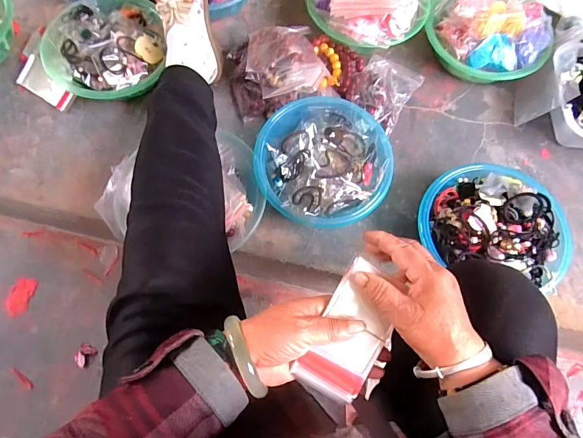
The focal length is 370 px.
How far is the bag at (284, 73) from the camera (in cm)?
69.5
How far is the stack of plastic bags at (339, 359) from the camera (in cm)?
34.7
